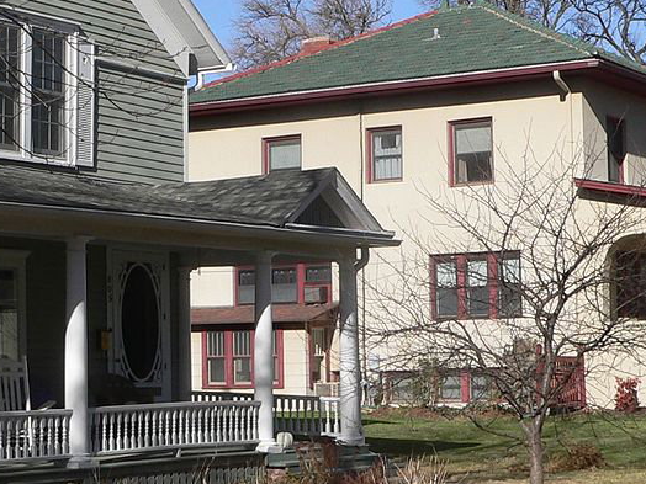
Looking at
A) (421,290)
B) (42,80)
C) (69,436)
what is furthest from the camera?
(421,290)

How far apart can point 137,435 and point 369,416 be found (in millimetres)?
13352

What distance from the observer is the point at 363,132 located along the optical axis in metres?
31.8

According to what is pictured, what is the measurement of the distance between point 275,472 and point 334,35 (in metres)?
41.6

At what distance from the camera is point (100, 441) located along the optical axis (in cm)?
1639

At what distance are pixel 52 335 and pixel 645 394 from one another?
14.2 meters

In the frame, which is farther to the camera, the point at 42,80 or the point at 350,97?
the point at 350,97

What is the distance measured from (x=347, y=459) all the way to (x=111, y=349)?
3.65m

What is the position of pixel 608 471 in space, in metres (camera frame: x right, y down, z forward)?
(3.60, 2.89, 19.26)

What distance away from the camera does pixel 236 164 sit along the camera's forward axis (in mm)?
33457

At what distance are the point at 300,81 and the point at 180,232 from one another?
15.9m

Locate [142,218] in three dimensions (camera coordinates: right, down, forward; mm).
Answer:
(-1867, -244, 15844)

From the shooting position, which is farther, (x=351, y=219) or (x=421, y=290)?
(x=421, y=290)

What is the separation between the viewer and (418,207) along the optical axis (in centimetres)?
3094

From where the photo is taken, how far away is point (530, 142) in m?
29.7

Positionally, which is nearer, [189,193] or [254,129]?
[189,193]

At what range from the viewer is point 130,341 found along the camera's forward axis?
2037 cm

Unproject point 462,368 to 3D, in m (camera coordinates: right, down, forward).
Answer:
(1.21, 1.09, 13.18)

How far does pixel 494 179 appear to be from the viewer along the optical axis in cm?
3005

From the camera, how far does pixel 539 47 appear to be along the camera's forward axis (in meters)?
30.1

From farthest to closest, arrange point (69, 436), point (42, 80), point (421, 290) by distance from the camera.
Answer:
point (421, 290), point (42, 80), point (69, 436)

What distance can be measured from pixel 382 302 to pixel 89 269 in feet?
38.6

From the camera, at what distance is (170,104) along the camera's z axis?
2048cm
